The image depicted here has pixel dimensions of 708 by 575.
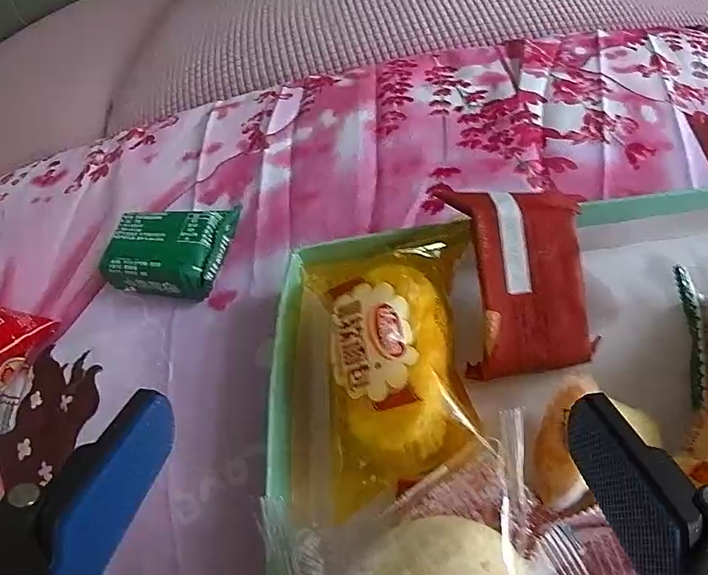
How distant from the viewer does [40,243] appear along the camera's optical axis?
0.984 ft

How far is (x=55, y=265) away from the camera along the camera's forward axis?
0.285 m

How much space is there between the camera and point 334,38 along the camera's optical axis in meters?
0.361

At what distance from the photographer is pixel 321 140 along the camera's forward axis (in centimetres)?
28.7

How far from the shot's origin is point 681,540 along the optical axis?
5.5cm

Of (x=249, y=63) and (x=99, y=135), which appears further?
(x=99, y=135)

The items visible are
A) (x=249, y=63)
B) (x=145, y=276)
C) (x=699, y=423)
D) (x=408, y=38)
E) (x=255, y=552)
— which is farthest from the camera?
(x=249, y=63)

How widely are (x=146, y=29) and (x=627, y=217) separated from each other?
668 mm

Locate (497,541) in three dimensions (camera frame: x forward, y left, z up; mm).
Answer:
(118, -40, -73)

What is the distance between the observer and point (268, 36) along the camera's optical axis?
38.3 centimetres

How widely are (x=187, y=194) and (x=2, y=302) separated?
163 mm

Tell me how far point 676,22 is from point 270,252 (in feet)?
1.276

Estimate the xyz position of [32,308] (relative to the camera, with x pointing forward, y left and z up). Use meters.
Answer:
(0.269, 0.217, -0.018)

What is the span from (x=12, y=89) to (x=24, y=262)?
453mm

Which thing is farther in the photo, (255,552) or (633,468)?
(255,552)

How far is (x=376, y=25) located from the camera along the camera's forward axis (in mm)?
354

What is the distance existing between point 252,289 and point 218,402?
61 millimetres

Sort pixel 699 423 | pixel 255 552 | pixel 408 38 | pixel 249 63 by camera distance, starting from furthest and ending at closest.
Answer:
1. pixel 249 63
2. pixel 408 38
3. pixel 255 552
4. pixel 699 423

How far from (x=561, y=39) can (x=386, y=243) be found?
243mm

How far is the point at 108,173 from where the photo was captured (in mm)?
325

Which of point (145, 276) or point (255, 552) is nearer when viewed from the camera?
point (255, 552)

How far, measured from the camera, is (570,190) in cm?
22.8

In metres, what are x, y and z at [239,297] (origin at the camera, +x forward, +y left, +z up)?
(0.239, 0.058, -0.005)
